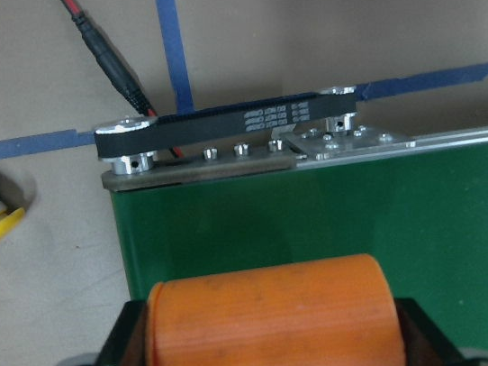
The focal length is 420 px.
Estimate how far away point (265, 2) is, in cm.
22.9
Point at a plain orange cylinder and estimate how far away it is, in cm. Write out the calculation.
Location: (320, 316)
Endpoints: (149, 315), (396, 315)
Size in pixels = 396 − 149 = 247 px
True size ≈ 7.9 cm
Distance = focal length × true size / size in pixels = 420 × 7.9 / 247 = 13.4 cm
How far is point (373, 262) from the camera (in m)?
0.15
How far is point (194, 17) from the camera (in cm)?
22.7
